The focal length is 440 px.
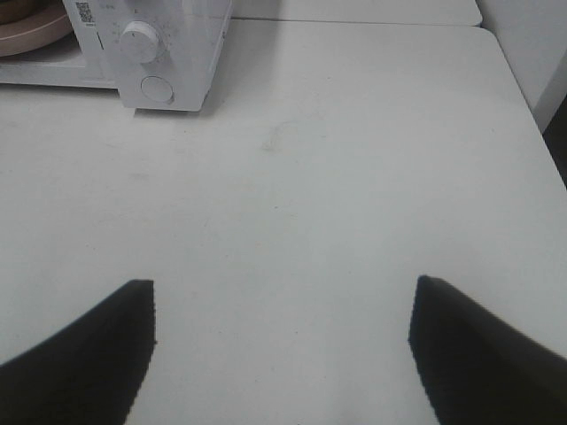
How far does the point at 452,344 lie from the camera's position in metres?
0.098

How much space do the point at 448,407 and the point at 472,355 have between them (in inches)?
0.76

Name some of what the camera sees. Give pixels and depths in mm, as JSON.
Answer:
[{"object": "microwave", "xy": [169, 53], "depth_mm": 461}]

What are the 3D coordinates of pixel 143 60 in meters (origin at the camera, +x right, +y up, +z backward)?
(-0.141, 0.137, -0.451)

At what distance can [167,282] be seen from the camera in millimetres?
395

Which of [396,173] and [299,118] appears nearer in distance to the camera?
[396,173]

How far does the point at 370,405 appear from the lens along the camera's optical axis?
0.330m

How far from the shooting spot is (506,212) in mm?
445

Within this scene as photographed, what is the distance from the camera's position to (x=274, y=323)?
1.213 ft

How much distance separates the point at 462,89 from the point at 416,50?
99 mm

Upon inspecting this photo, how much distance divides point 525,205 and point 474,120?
13.0 cm

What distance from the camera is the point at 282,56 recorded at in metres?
0.618

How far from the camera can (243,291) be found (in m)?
0.388

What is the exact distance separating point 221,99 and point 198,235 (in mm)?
207

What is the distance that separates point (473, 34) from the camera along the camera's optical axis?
2.146ft

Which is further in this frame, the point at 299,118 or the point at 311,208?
the point at 299,118

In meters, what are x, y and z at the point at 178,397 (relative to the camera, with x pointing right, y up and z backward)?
(-0.078, -0.151, -0.334)

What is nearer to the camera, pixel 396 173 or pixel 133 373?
pixel 133 373
